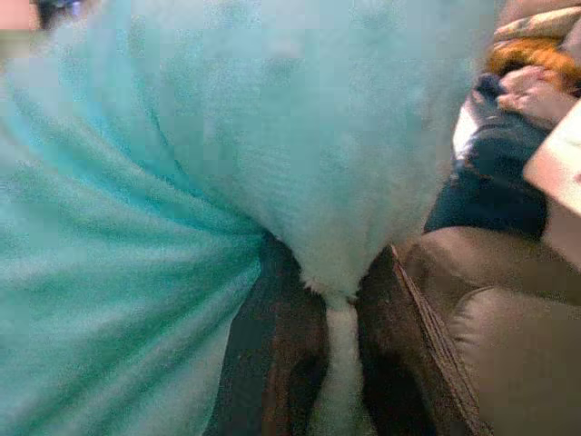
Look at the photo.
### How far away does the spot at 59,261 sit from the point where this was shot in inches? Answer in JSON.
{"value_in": 3.4}

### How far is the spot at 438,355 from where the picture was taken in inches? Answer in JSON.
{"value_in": 2.4}

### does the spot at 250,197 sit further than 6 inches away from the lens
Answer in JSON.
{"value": false}

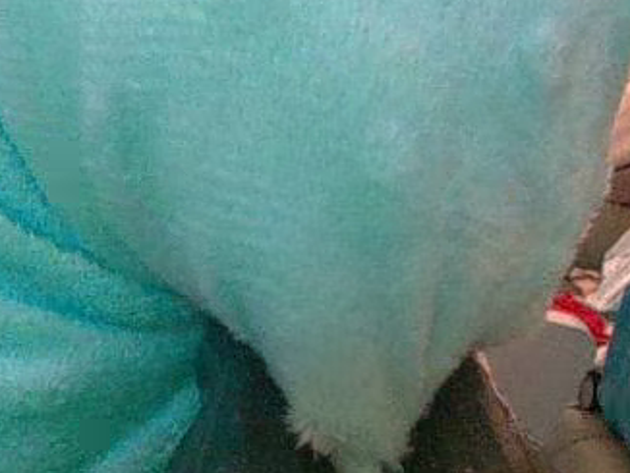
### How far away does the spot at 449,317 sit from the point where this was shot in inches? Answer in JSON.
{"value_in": 2.6}

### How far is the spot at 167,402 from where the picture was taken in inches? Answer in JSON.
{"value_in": 3.7}

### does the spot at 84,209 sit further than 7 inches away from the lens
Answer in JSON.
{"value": false}

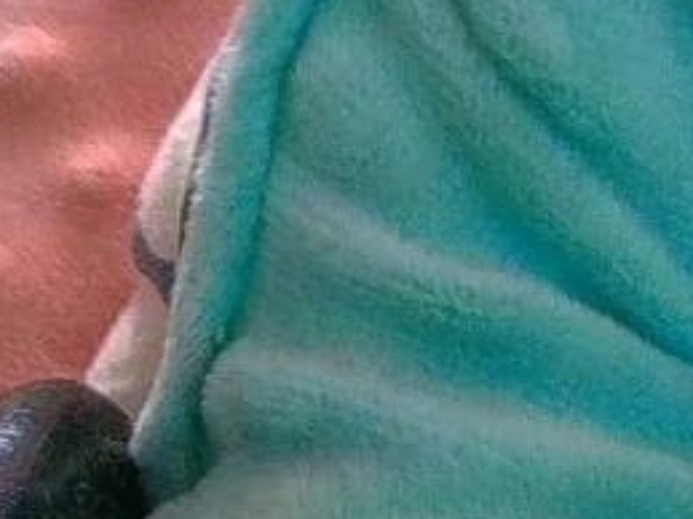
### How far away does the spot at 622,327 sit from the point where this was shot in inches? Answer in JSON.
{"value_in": 3.2}

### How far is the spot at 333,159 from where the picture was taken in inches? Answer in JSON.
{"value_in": 3.1}

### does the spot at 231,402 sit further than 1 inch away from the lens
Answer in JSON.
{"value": true}

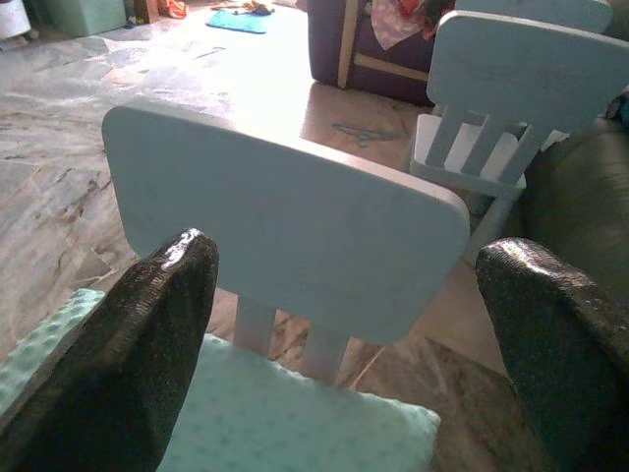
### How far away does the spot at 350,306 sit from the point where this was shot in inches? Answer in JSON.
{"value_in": 17.0}

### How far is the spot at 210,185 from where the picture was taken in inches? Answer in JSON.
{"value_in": 16.0}

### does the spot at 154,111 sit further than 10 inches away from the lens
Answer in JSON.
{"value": true}

